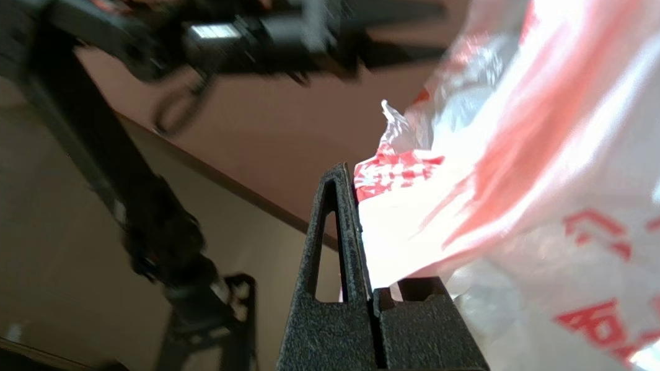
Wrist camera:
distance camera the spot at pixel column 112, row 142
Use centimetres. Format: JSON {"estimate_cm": 41.9}
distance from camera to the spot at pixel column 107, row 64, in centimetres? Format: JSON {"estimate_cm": 61.4}
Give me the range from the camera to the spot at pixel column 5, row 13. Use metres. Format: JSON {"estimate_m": 0.316}
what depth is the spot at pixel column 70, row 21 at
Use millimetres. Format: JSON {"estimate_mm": 320}
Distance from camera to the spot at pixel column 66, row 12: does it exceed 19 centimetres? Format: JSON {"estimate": true}
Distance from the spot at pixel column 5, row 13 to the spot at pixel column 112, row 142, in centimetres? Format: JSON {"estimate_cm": 14.3}
